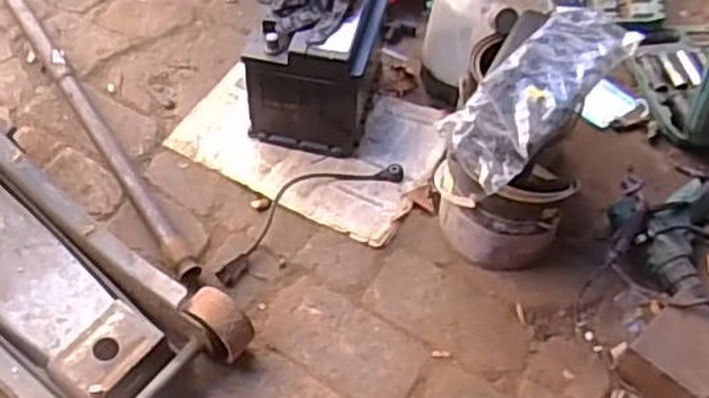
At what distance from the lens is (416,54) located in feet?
4.020

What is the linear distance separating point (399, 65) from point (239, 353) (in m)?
0.568

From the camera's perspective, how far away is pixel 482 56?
1.021 meters

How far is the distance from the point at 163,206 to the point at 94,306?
0.216 metres

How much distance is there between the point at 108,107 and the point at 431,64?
0.496 metres

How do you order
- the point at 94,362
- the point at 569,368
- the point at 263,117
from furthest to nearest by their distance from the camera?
the point at 263,117 > the point at 569,368 > the point at 94,362

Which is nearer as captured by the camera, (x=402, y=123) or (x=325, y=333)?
(x=325, y=333)

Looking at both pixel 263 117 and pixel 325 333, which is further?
pixel 263 117

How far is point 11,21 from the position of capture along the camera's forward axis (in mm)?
1245

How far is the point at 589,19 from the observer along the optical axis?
98.2cm

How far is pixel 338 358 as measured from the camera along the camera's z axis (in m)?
0.921

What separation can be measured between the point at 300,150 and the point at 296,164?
0.101 ft

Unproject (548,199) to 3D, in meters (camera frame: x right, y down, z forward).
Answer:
(0.221, 0.000, 0.899)

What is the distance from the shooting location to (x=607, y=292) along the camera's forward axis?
1.007 metres

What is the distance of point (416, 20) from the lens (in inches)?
50.21

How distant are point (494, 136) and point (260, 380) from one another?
0.391 meters

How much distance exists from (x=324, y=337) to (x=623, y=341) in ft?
1.176

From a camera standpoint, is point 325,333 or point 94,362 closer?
point 94,362

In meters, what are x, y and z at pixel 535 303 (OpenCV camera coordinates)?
(0.227, 0.132, 0.987)

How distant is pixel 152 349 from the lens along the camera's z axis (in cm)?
86.0

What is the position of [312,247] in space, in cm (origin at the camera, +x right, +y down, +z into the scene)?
(-5.8, 6.6, 101.9)

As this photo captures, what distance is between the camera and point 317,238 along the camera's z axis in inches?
40.49

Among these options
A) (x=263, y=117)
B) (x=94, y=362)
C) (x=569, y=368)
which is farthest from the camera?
(x=263, y=117)
